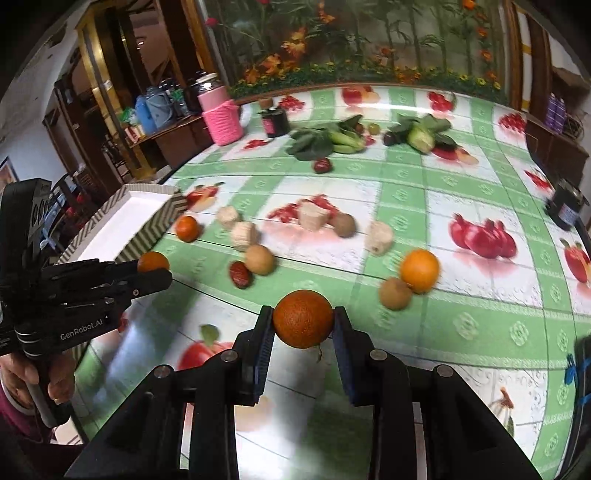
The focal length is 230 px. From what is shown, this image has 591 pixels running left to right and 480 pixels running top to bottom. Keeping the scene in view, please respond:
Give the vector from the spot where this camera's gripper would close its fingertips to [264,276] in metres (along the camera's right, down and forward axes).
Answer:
(-0.035, -0.016, 0.075)

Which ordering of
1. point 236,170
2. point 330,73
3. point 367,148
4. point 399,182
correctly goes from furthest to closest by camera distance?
point 330,73, point 236,170, point 367,148, point 399,182

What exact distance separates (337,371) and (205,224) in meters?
0.24

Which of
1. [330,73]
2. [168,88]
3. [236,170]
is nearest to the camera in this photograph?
[236,170]

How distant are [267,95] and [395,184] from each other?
1205mm

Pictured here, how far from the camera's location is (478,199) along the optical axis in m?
0.22

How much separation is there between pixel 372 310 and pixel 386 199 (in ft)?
0.45

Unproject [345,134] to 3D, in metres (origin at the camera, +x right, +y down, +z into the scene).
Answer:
(0.071, -0.195, 0.328)

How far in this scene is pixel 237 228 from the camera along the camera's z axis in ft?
0.70

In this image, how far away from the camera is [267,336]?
9.1cm

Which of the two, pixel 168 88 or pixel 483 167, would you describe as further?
pixel 168 88

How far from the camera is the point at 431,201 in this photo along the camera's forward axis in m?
0.23

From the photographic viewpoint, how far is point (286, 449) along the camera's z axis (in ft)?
0.35

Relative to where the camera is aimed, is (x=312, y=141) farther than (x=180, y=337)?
Yes

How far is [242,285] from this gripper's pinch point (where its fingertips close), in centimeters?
8.4

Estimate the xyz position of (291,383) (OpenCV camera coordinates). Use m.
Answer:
(-0.007, 0.088, 0.138)

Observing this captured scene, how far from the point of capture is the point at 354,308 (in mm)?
168

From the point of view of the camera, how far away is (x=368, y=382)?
0.215ft

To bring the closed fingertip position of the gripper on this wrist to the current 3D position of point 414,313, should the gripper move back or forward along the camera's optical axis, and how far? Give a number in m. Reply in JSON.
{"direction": "forward", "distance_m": 0.025}

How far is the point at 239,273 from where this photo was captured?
7.67 inches

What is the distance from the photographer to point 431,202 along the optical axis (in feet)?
0.74

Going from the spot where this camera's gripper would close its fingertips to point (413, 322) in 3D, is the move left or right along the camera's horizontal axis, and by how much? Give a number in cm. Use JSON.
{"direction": "right", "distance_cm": 8.2}

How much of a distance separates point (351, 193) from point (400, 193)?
0.196ft

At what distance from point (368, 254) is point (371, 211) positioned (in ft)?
0.20

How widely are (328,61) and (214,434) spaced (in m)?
1.43

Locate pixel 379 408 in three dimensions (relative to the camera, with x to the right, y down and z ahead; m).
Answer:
(0.022, 0.043, 0.050)

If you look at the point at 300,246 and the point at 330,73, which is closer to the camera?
the point at 300,246
